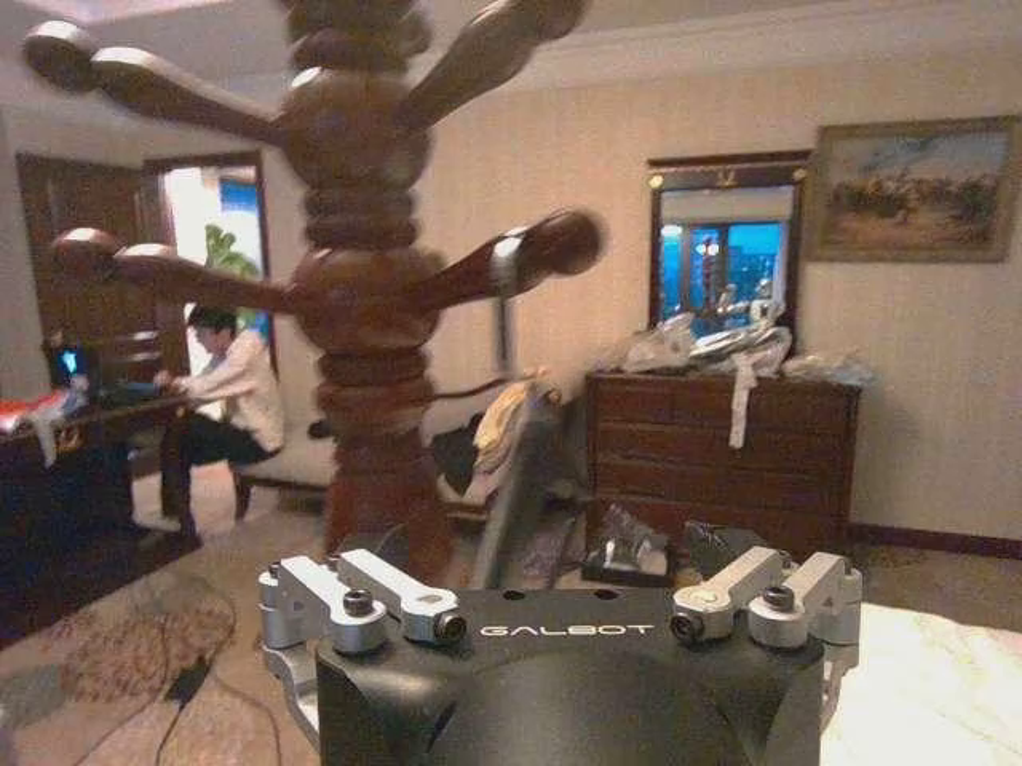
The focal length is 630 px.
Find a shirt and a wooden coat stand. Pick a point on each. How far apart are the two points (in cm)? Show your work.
Shirt: pixel (240, 375), depth: about 310.2 cm
Wooden coat stand: pixel (368, 296), depth: about 34.8 cm
Offset in the image plane: about 127.2 cm
Depth offset = 310.2 - 34.8 = 275.4 cm
Total distance = sqrt(offset in the image plane^2 + depth offset^2) = sqrt(127.2^2 + 275.4^2) = 303.4 cm
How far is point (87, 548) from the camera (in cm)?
297.3
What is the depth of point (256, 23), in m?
2.963
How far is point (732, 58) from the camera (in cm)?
301.4
